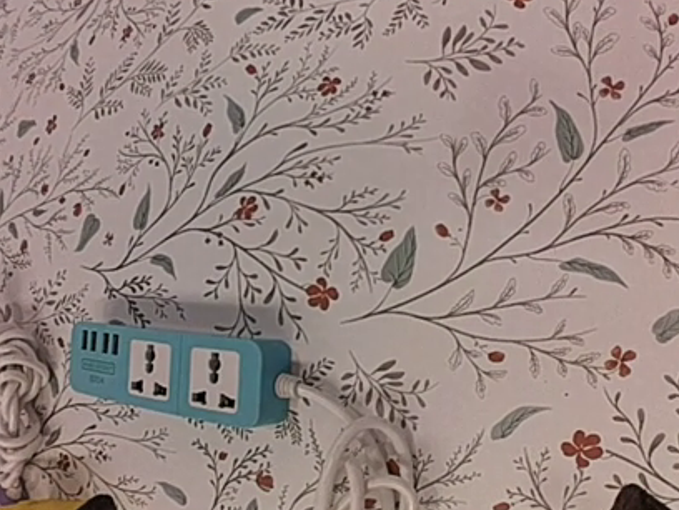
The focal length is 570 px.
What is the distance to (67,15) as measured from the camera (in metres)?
0.482

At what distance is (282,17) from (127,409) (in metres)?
0.290

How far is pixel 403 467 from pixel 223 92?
0.264 meters

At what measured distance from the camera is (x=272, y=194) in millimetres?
344

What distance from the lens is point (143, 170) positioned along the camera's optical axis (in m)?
0.394

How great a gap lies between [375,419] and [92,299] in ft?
0.786

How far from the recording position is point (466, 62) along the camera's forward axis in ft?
0.996

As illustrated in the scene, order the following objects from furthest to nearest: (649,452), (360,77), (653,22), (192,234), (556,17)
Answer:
(192,234)
(360,77)
(556,17)
(653,22)
(649,452)

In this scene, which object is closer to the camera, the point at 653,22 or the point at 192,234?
the point at 653,22

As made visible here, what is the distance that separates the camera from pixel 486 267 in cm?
28.3

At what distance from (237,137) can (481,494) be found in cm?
26.0

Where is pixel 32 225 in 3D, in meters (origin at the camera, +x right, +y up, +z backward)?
(-0.267, 0.024, -0.445)

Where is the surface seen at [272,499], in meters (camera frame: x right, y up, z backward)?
(-0.040, -0.143, -0.313)

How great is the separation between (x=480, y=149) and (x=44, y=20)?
473mm

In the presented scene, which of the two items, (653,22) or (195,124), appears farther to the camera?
(195,124)

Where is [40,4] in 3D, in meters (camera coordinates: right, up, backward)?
(-0.323, 0.265, -0.513)

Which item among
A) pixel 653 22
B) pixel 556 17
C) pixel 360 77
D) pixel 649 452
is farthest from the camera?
pixel 360 77

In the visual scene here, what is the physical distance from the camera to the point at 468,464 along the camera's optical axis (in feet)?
0.888

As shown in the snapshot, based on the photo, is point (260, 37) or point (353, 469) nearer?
point (353, 469)

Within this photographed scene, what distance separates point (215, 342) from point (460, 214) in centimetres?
15.0

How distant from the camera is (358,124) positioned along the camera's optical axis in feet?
1.071

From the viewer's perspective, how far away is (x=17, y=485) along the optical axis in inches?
15.55

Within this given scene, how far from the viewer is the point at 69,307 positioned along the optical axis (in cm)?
40.8
